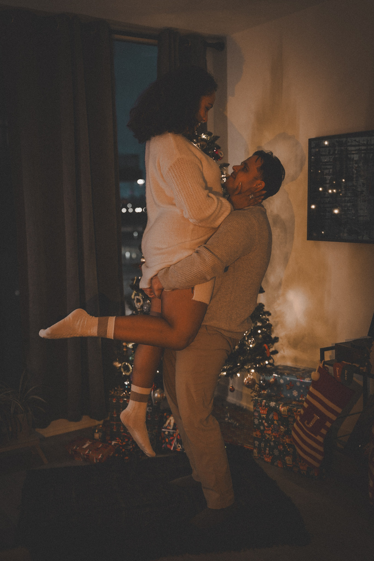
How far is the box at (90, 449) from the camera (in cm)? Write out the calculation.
Endpoints: (66, 446), (112, 454)
Actual size ≈ 26.1 cm
Apparent size = √((112 − 66)² + (454 − 446)²) = 47 px
Focal length ≈ 640 px
Distance = focal length × actual size / apparent size = 640 × 26.1 / 47 = 355.4 cm
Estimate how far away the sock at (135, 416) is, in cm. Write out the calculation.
Endpoints: (143, 387), (147, 455)
Actual size ≈ 32.1 cm
Apparent size = √((147 − 143)² + (455 − 387)²) = 68 px
Distance = focal length × actual size / apparent size = 640 × 32.1 / 68 = 302.1 cm
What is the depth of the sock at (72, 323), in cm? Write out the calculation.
Endpoints: (39, 331), (113, 332)
Actual size ≈ 32.8 cm
Apparent size = √((113 − 39)² + (332 − 331)²) = 74 px
Distance = focal length × actual size / apparent size = 640 × 32.8 / 74 = 283.7 cm
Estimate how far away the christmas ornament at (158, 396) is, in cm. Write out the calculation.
Endpoints: (155, 389), (160, 402)
Actual size ≈ 7.7 cm
Apparent size = √((160 − 155)² + (402 − 389)²) = 14 px
Distance = focal length × actual size / apparent size = 640 × 7.7 / 14 = 352.0 cm
